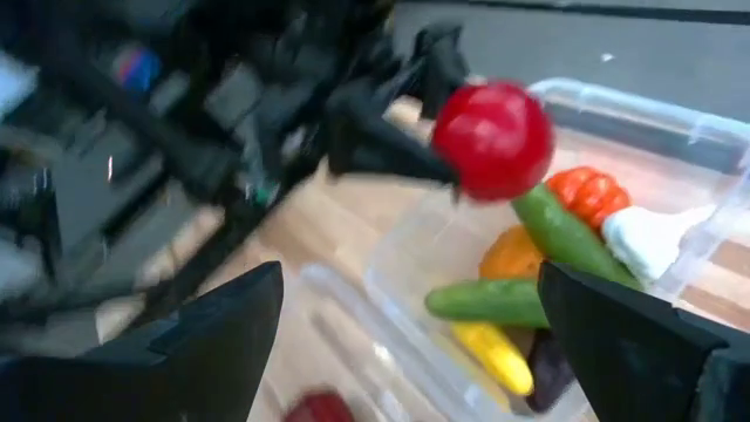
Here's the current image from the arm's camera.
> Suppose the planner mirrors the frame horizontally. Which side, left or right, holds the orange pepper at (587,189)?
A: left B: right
A
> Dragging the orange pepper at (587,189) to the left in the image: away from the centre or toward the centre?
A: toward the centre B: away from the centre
A
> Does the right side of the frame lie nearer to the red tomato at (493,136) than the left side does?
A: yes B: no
A
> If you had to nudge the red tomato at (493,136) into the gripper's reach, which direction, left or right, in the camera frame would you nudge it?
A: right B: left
B
